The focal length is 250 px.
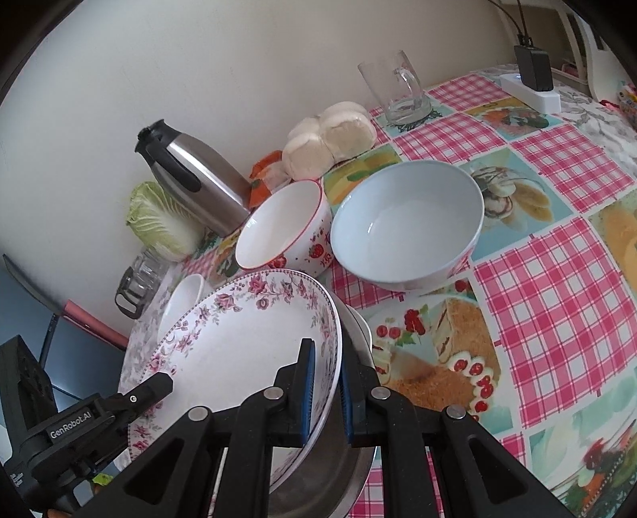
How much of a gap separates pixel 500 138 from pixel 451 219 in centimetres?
16.9

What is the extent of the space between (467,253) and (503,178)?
0.14 m

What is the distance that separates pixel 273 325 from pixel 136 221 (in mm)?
452

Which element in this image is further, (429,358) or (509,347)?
(429,358)

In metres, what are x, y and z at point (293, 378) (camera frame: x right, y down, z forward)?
(-0.010, 0.047, 0.089)

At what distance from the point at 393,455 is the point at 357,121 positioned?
0.35 metres

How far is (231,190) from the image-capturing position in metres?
0.43

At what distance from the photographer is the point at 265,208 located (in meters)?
0.28

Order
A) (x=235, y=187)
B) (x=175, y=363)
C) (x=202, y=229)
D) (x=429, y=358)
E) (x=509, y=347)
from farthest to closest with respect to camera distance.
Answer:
(x=202, y=229), (x=235, y=187), (x=175, y=363), (x=429, y=358), (x=509, y=347)

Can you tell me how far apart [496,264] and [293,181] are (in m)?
0.33

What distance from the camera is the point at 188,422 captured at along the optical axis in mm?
54

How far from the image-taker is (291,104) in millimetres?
456

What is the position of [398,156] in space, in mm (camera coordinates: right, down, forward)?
(100, -131, 282)

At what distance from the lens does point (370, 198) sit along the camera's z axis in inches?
7.94

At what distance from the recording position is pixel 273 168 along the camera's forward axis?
408mm

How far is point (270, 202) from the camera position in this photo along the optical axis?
0.916 ft

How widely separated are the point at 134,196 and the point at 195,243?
187mm

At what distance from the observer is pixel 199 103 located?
0.43 metres

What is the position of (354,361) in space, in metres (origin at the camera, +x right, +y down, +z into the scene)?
(0.015, 0.041, 0.093)

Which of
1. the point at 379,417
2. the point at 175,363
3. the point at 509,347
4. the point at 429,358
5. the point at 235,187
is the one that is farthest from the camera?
the point at 235,187

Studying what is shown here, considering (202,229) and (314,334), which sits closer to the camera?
(314,334)

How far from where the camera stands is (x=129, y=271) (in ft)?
1.84

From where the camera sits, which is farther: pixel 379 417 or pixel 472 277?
pixel 472 277
